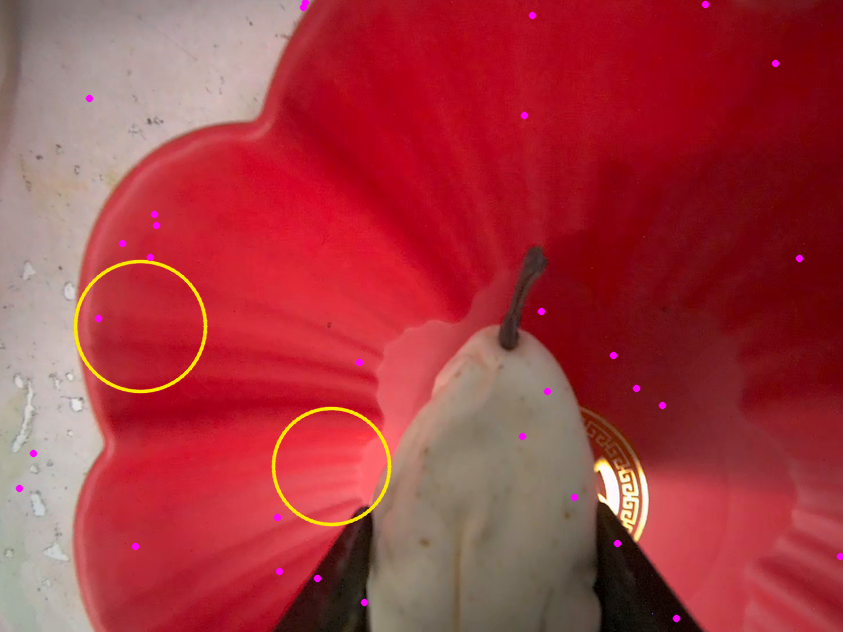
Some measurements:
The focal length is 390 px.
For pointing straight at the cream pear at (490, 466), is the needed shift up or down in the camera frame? up
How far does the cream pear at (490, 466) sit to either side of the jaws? right by 0.3 cm
